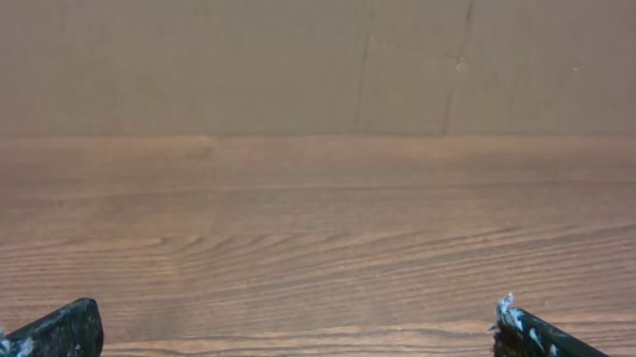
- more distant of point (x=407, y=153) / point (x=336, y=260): Point (x=407, y=153)
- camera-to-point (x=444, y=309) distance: 0.330 m
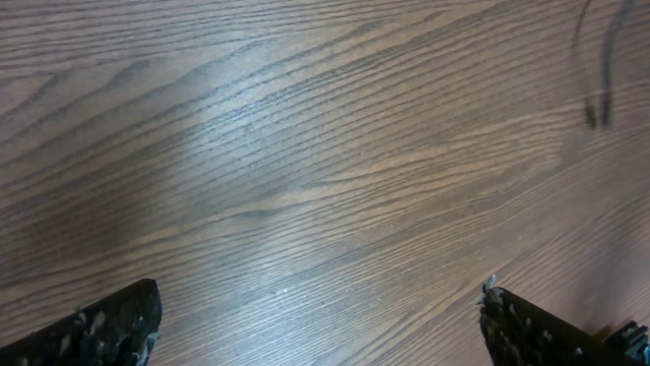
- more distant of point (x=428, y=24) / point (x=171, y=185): Point (x=428, y=24)
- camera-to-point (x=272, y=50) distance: 0.256 m
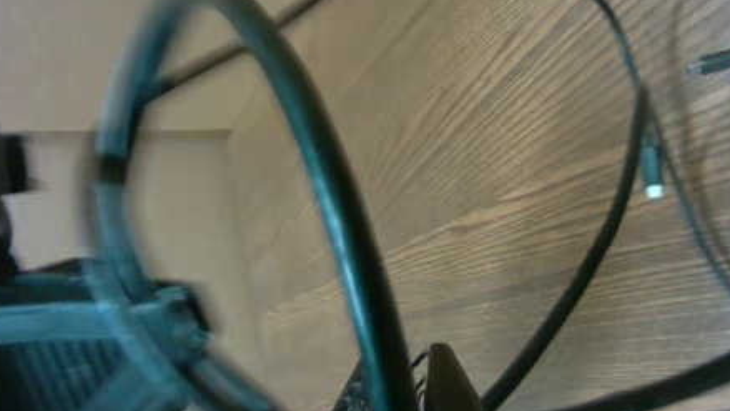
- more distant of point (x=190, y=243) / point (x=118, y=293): Point (x=190, y=243)
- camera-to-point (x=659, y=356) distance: 0.343 m
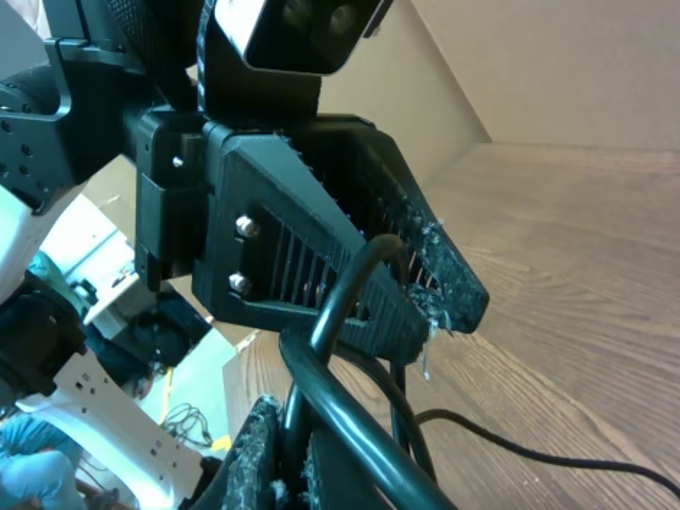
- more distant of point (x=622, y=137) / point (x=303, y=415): Point (x=622, y=137)
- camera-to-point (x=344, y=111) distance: 1.047 m
